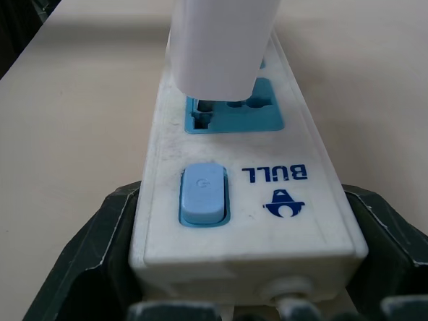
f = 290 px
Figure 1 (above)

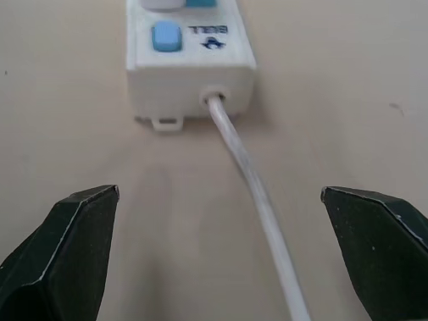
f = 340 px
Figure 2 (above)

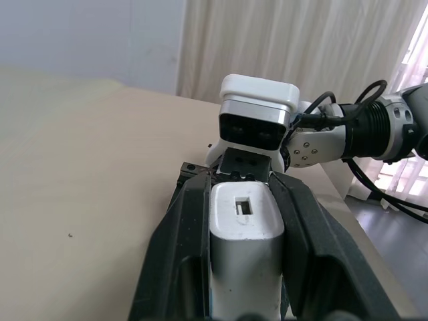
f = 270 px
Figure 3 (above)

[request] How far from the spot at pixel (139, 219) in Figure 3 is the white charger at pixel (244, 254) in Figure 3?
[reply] The vector from the white charger at pixel (244, 254) in Figure 3 to the spot at pixel (139, 219) in Figure 3 has a length of 7.4 in.
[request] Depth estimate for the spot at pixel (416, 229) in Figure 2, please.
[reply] The camera sees the spot at pixel (416, 229) in Figure 2 at a depth of 2.7 in.
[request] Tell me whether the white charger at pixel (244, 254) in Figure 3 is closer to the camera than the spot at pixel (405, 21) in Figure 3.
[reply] yep
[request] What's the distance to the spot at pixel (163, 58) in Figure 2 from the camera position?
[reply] The z-distance from the camera to the spot at pixel (163, 58) in Figure 2 is 5.4 in.
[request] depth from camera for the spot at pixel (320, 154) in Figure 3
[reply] Seen from the camera, the spot at pixel (320, 154) in Figure 3 lies at a depth of 10.8 in.
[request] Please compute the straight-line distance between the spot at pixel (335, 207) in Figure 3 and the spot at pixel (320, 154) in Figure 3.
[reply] The spot at pixel (335, 207) in Figure 3 and the spot at pixel (320, 154) in Figure 3 are 2.8 in apart.
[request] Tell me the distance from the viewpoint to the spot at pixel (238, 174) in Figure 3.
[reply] The distance between the lens and the spot at pixel (238, 174) in Figure 3 is 7.5 in.
